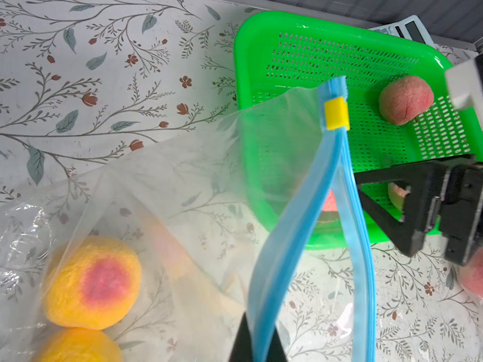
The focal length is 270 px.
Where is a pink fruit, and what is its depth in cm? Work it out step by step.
Location: (407, 95)
Edges: (394, 81), (415, 116)
Size in the image = sqrt((415 - 394)^2 + (116 - 81)^2) = 41 px
True size ≈ 6.1 cm
Depth = focal length * true size / size in the image = 270 * 6.1 / 41 = 40.2 cm
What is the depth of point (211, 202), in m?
0.30
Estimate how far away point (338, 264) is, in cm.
37.4
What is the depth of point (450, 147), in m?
0.43
